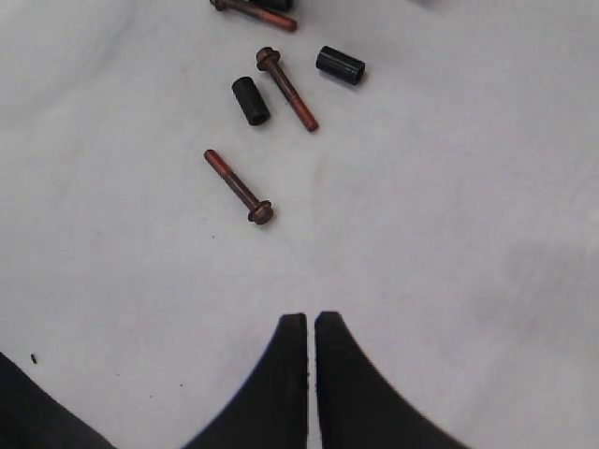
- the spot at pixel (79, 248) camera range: 0.362 metres
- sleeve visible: yes
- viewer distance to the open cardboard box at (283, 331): not in this picture
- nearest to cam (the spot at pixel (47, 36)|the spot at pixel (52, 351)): the spot at pixel (52, 351)
